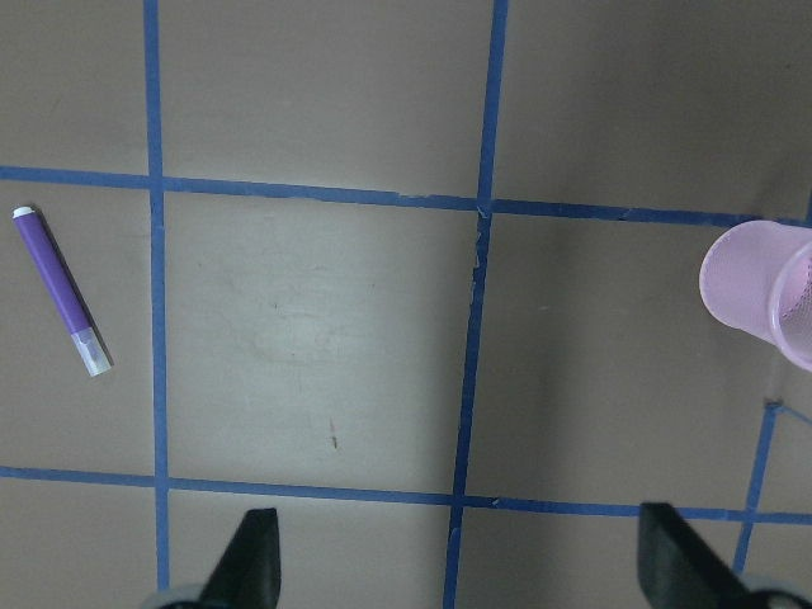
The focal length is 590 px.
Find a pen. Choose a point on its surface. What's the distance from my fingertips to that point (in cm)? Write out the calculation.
Where the fingertips would meet: pixel (455, 517), depth ~ 16.0 cm
Pen: pixel (61, 293), depth ~ 43.6 cm
Ahead = object depth - fingertip depth = 43.6 - 16.0 = 27.6 cm
Right of the fingertips ~ -27.1 cm
Down from the fingertips ~ -6.7 cm
Total distance = sqrt(ahead**2 + right**2 + down**2) = sqrt(27.6**2 + (-27.1)**2 + (-6.7)**2) = 39.3 cm
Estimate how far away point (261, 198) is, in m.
0.431
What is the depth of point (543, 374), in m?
0.459
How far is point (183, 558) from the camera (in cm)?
49.3
